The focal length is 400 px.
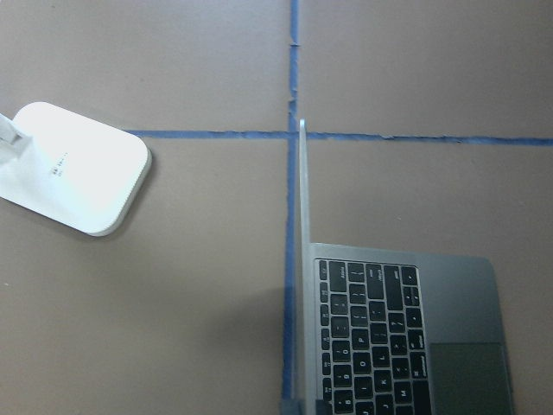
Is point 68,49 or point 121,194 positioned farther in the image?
point 68,49

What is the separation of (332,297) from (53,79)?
0.431 m

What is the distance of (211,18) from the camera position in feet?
1.708

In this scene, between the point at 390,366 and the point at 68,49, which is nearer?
the point at 390,366

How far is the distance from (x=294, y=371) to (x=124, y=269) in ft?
0.670

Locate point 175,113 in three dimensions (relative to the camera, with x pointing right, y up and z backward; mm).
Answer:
(-121, 115, -480)

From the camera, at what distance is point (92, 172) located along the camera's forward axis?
443 mm

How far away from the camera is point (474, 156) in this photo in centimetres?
44.7

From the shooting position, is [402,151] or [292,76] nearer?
[402,151]

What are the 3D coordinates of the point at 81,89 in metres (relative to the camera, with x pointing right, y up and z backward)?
(-0.241, 0.149, -0.496)

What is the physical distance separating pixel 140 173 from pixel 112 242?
8.1 centimetres

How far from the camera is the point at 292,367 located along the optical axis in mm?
390

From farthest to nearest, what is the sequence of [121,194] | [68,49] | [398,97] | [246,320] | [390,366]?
1. [68,49]
2. [398,97]
3. [121,194]
4. [246,320]
5. [390,366]

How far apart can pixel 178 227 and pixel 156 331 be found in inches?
4.28

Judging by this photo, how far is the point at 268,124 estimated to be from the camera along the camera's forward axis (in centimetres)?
47.0

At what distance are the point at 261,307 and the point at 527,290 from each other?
268 millimetres

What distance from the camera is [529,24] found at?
496mm

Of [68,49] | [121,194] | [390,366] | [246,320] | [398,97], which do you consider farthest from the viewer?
[68,49]

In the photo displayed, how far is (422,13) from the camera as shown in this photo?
508 mm

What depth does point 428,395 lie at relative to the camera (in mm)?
370

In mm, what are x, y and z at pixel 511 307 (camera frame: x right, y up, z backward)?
(233, -97, -398)

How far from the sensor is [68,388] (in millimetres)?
393

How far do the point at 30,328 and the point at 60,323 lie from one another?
0.031m
